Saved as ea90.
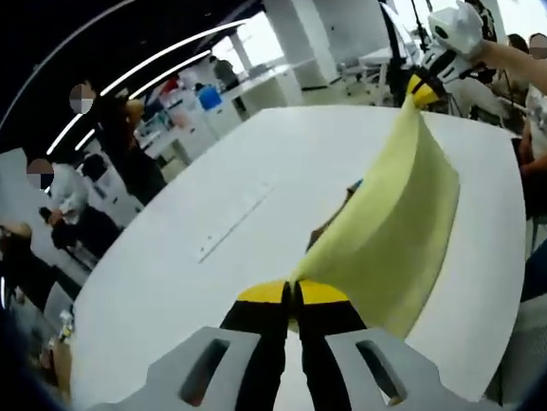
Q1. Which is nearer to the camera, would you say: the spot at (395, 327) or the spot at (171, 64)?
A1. spot at (395, 327)

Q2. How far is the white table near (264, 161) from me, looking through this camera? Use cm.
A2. 62

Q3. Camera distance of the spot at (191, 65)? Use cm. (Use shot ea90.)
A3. 452

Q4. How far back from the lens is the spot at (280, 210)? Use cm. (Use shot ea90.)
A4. 44

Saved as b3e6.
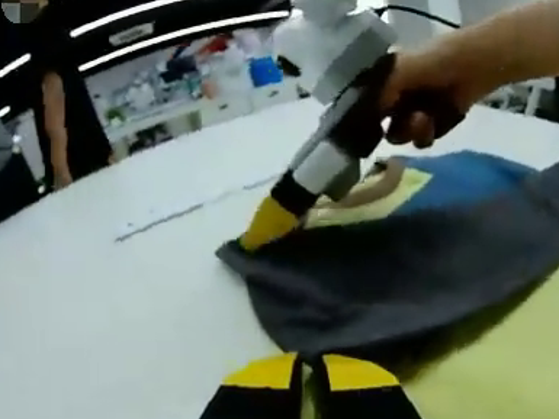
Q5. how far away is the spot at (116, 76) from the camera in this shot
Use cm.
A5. 481

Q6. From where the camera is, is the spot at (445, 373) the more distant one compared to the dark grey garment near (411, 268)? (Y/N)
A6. N

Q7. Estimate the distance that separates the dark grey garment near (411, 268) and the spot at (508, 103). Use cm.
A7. 256

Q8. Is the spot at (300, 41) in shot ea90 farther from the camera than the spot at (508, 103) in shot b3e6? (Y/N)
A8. Y

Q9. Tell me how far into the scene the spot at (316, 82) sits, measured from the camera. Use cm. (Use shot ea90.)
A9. 338

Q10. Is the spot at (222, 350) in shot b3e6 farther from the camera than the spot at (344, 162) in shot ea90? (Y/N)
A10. N

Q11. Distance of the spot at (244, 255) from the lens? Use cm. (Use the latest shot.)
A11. 24

